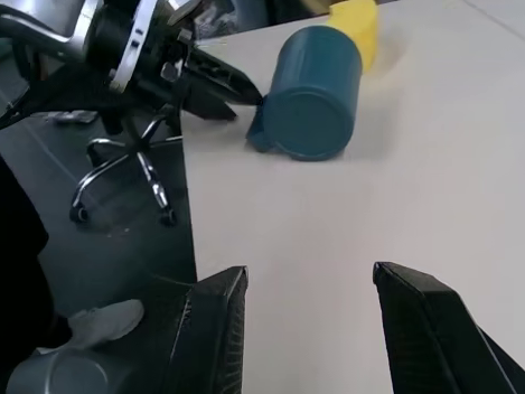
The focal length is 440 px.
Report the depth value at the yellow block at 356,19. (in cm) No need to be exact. The yellow block at 356,19 sits about 45 centimeters away.
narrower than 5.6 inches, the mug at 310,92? Yes.
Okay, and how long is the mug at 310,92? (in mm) I'd put the mug at 310,92 at 116 millimeters.
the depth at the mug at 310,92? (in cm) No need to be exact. About 33 centimeters.
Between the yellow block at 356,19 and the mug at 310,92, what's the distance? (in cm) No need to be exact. I'd say 17 centimeters.
